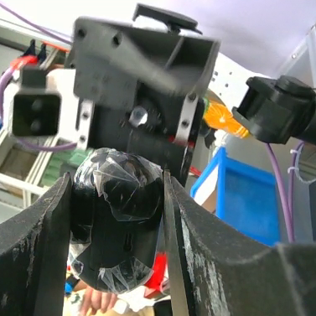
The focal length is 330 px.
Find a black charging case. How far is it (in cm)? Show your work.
Pixel: (114, 220)
Edges: (110, 291), (121, 152)
Size in pixels = √((121 - 110)² + (291 - 152)²) = 139 px
Actual size ≈ 6.0 cm
Depth = focal length · actual size / size in pixels = 330 · 6.0 / 139 = 14.2 cm
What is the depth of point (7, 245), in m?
0.073
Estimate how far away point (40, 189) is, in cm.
223.1
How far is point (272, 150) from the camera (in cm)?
63.0
